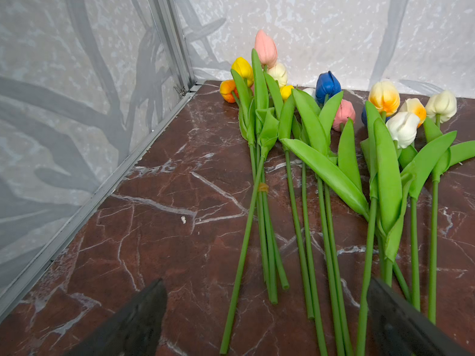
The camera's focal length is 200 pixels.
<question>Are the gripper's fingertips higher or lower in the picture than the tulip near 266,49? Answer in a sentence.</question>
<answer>The gripper's fingertips are lower in the picture.</answer>
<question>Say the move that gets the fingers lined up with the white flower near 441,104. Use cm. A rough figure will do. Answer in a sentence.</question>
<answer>Pointing the fingers straight at the white flower near 441,104 calls for a shift of 24 cm right and 4 cm up.</answer>
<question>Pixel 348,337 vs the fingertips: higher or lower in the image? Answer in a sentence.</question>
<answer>In the image, pixel 348,337 appears lower than the fingertips.</answer>
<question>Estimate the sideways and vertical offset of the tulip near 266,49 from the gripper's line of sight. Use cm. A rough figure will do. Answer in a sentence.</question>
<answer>To point right at the tulip near 266,49, I need to shift 0 cm right and 11 cm up.</answer>
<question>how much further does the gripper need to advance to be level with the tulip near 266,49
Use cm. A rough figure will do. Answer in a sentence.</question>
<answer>The forward offset of the tulip near 266,49 from the gripper's fingertips along the approach axis is 27 cm.</answer>
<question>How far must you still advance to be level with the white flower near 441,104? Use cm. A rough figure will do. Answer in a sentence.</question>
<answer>For the fingertips to be even with the white flower near 441,104, the arm must advance 22 cm.</answer>
